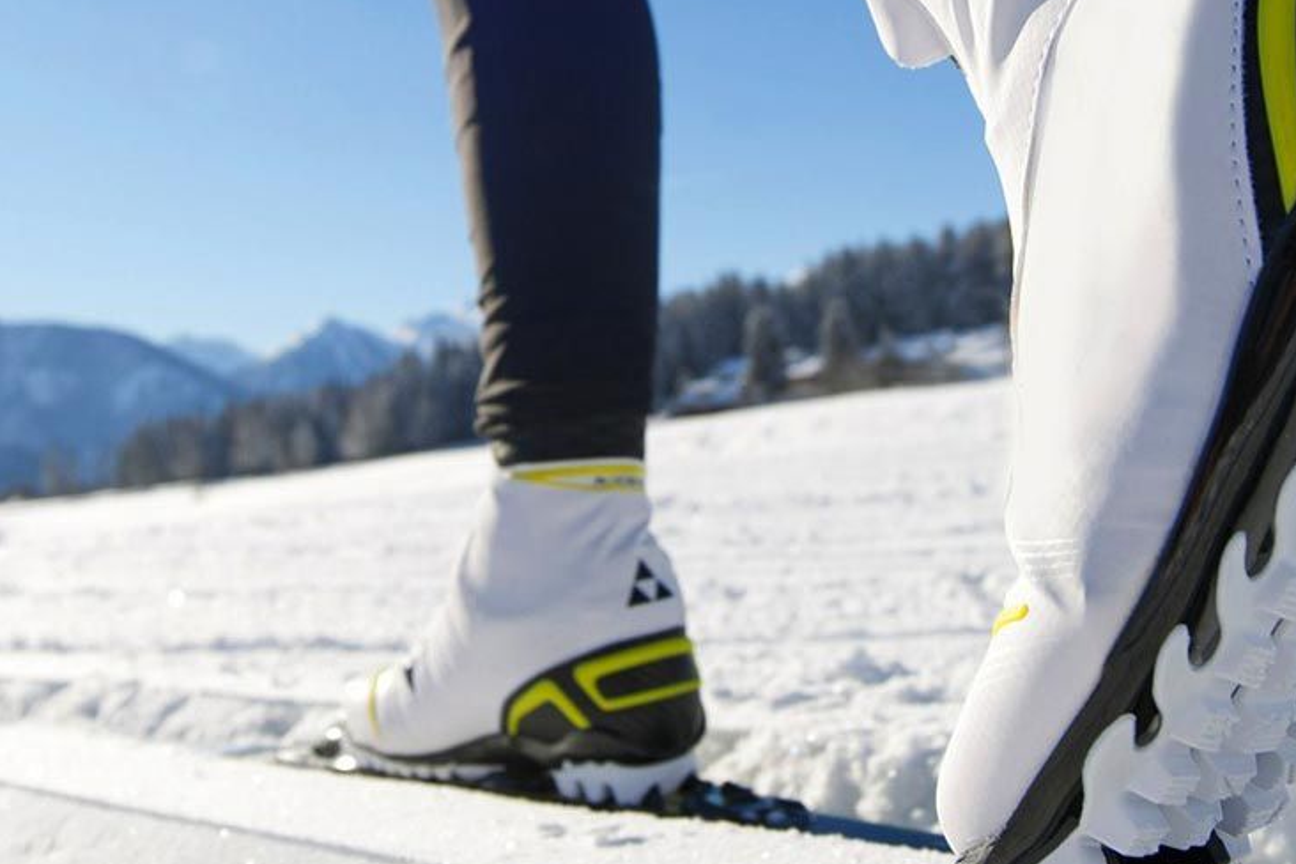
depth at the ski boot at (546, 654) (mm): 1069
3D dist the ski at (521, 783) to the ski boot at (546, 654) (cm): 10.6
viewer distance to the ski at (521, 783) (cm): 111.7
